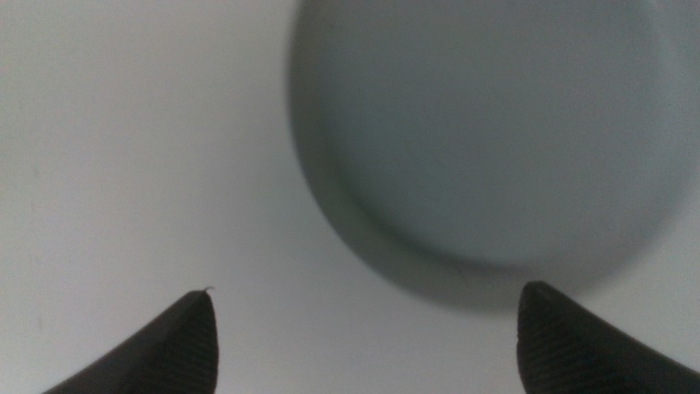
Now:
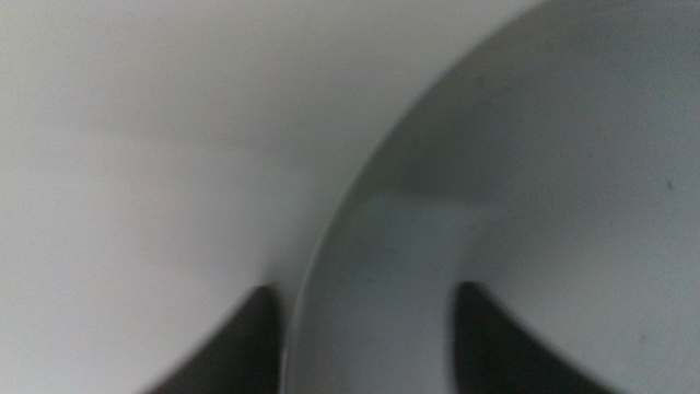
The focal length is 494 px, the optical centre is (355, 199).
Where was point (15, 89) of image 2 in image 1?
out of view
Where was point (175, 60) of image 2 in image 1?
out of view
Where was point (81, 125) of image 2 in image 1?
out of view
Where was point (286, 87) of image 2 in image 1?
out of view
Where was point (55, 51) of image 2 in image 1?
out of view
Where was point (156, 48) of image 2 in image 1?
out of view
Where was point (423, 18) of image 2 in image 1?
out of view
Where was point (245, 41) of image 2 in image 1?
out of view
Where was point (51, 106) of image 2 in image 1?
out of view
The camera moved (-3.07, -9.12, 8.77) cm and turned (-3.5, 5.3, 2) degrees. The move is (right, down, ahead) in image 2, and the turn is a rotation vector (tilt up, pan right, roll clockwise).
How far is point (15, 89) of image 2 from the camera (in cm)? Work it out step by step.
Same point in image 1: out of view, so can't triangulate
Depth ≈ 10.4 cm
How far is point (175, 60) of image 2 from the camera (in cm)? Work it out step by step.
Same point in image 1: out of view, so can't triangulate
Depth ≈ 10.6 cm
